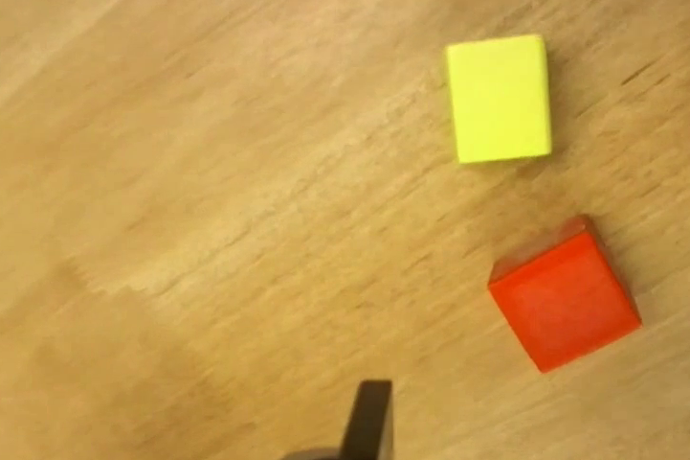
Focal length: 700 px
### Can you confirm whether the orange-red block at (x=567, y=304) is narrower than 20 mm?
No.

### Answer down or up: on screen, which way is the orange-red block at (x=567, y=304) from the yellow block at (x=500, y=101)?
Down.

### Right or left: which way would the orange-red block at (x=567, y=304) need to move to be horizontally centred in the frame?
Left.

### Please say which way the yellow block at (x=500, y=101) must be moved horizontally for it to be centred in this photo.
Left.

